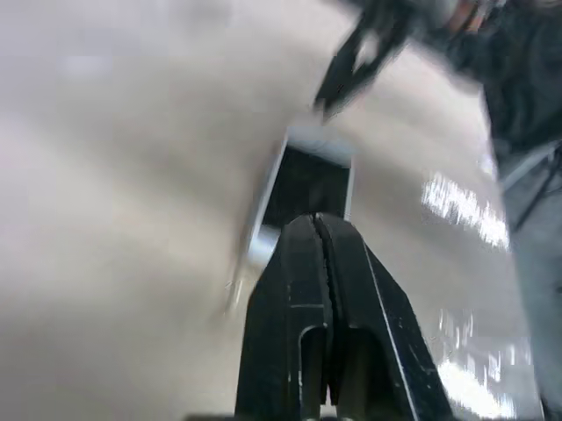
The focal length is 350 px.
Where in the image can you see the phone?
[303, 188]

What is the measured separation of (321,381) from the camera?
6.5 cm

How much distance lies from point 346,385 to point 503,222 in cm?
33.4

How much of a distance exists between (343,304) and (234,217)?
0.15 meters

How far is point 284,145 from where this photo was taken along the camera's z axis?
0.26 m

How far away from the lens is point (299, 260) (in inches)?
2.77

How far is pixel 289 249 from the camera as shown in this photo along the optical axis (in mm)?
73

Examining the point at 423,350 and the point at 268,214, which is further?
the point at 268,214

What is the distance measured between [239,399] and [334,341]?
0.02 meters

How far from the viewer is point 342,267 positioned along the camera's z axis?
2.66 inches

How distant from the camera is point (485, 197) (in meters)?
0.34

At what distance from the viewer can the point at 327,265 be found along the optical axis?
0.232ft

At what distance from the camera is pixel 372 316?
0.197 ft

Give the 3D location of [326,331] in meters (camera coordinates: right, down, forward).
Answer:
(0.008, 0.021, 0.060)

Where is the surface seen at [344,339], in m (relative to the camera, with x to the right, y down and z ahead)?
(0.011, 0.023, 0.061)

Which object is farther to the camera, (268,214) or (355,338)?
(268,214)
